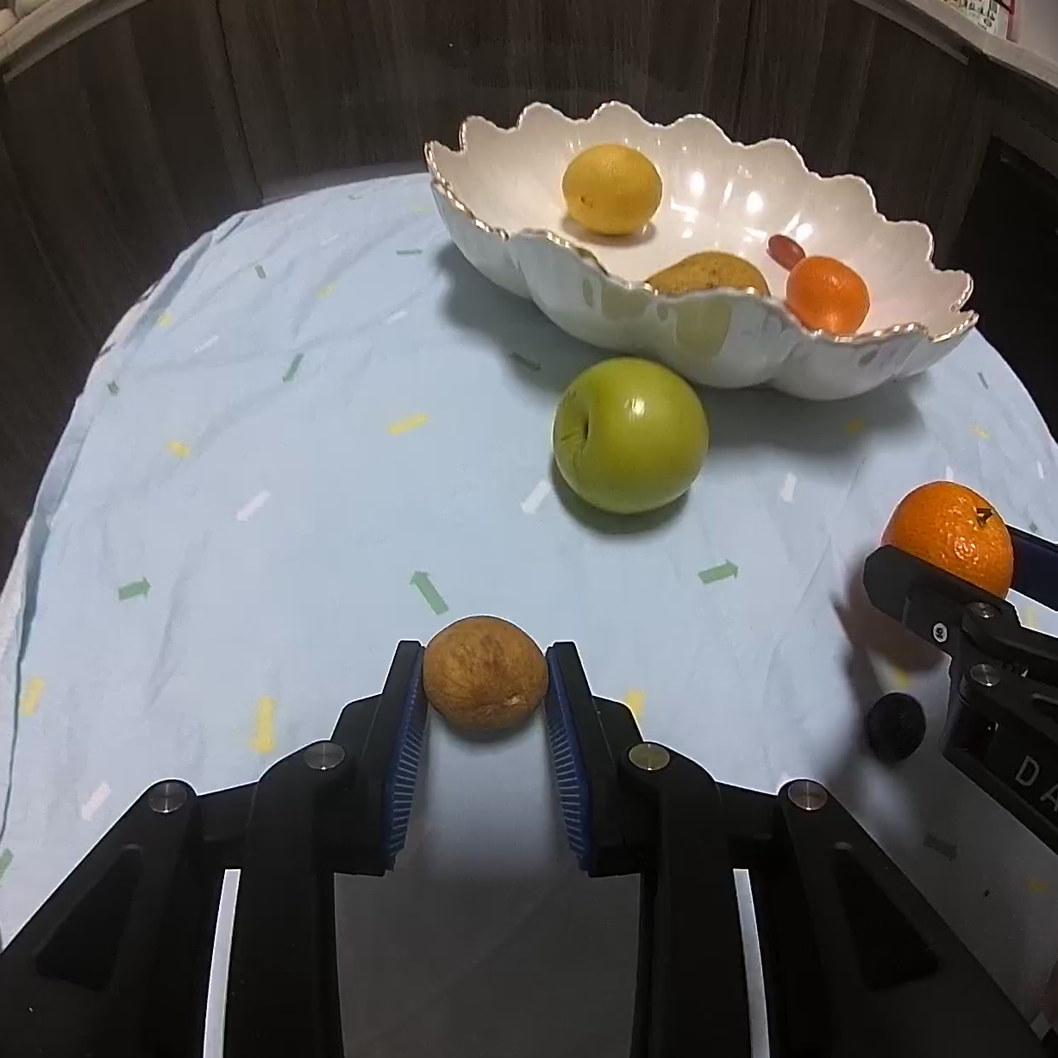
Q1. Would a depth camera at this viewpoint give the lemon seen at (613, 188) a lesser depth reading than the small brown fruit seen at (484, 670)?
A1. No.

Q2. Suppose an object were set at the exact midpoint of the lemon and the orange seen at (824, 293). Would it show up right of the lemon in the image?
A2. Yes.

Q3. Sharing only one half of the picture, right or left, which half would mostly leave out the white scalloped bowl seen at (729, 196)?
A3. Left.

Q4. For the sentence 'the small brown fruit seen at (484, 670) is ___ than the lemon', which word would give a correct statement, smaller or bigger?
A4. Smaller.

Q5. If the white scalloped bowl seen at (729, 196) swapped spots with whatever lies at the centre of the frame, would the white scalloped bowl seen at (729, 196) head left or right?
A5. Left.

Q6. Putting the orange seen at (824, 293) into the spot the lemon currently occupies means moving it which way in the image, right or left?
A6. Left.

